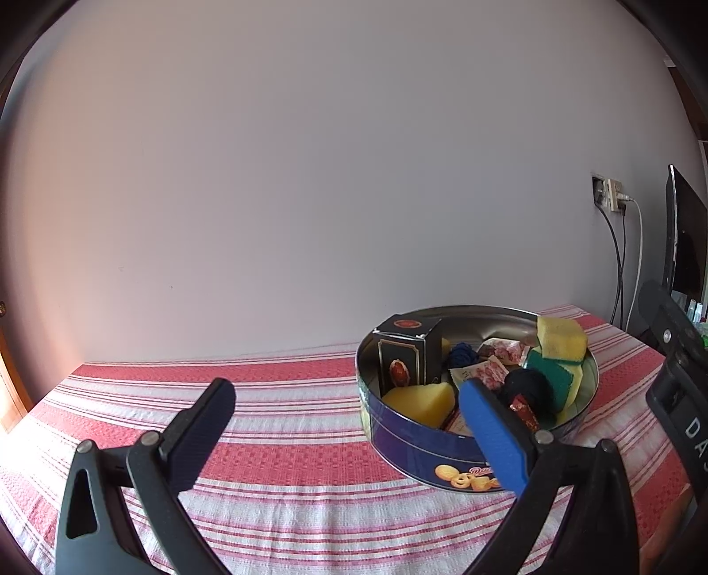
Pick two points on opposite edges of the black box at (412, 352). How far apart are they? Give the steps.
True span ~ 6.5 cm
Edge pixels: (379, 357), (441, 348)
Span in the image = sqrt((441 - 379)**2 + (357 - 348)**2) = 63 px
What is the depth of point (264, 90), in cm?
27.6
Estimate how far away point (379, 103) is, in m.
0.301
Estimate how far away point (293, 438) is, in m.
0.265
